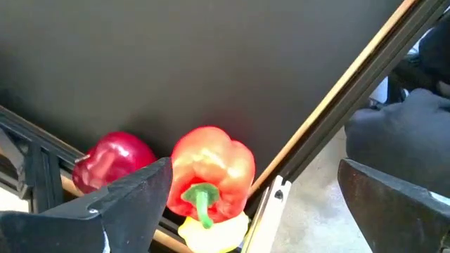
To guide a person at the camera from the dark red apple to the red pepper at (210,172), do I say go right or left?

right

Imagine showing someone this image flipped left-to-right; which object would they see farther left, the red pepper at (210,172) or the dark red apple?

the red pepper

If you slide a card upward over the picture from the bottom, which of the lemon or the dark red apple disappears later?

the dark red apple

With y measured upward from the image's bottom edge, which of the lemon or the red pepper at (210,172) comes first when sorting by y ascending?

the lemon

